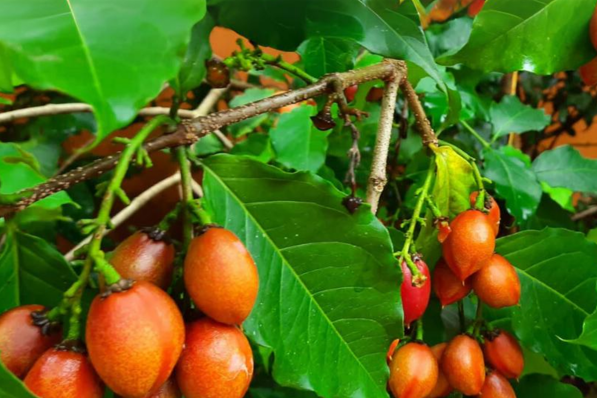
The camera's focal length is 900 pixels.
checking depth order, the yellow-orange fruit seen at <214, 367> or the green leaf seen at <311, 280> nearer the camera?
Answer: The yellow-orange fruit
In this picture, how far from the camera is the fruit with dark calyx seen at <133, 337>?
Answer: Around 21.9 cm
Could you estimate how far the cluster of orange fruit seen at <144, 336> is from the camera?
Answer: Around 22.0 cm
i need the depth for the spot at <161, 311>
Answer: Around 22.6 cm
